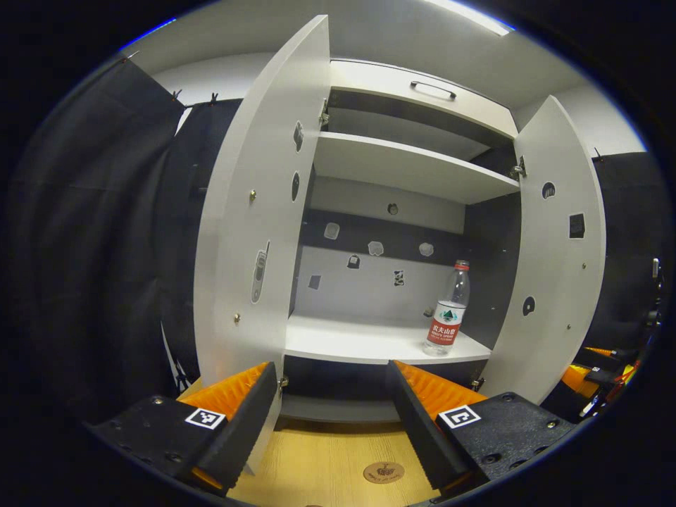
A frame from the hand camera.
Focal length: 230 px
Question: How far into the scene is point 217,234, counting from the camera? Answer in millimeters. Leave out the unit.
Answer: 112

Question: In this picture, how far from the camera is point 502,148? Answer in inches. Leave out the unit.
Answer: 16.9

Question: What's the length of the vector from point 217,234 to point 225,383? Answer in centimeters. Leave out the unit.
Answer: 9.9

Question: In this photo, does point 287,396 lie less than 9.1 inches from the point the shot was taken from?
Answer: No.

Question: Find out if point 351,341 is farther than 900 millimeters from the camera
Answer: No.

